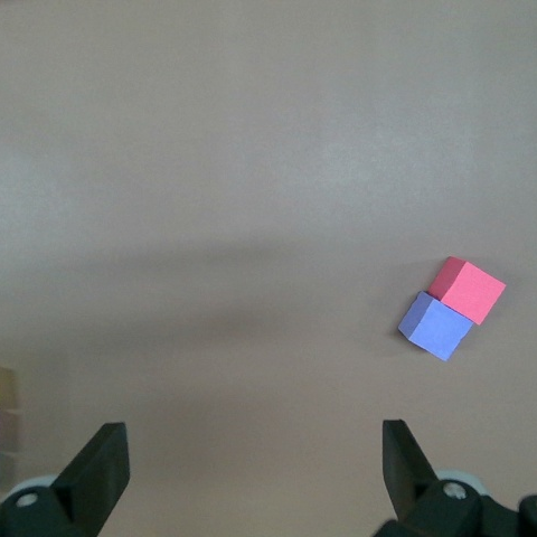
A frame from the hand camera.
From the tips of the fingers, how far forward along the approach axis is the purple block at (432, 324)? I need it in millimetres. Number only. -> 370
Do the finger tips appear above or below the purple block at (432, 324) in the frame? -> below
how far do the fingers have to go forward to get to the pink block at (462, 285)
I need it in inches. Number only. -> 14.6
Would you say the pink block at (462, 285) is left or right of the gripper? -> right
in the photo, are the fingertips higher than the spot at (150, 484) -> yes
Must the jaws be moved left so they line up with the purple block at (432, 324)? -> no
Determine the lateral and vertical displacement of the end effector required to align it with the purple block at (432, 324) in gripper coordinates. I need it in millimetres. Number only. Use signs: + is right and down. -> (198, 52)
